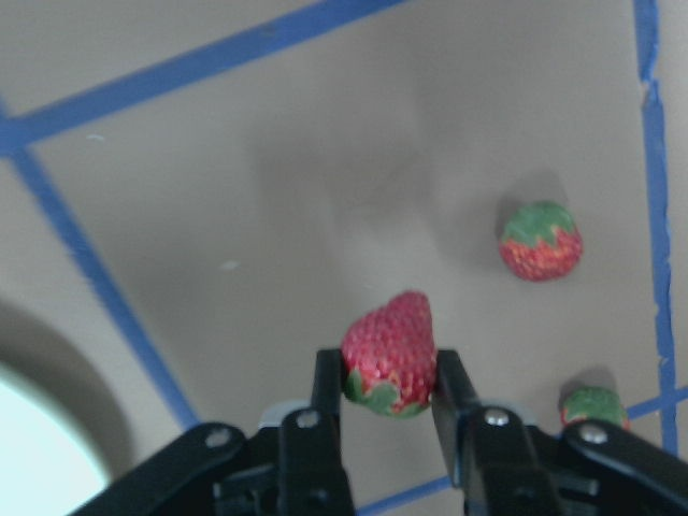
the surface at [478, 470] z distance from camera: 9.1 centimetres
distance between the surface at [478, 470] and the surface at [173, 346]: 16.0 centimetres
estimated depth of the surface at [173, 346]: 21.6 centimetres
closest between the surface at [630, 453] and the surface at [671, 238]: the surface at [630, 453]
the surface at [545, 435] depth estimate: 11.4 centimetres
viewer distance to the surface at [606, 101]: 20.2 centimetres
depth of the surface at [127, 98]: 17.5 centimetres
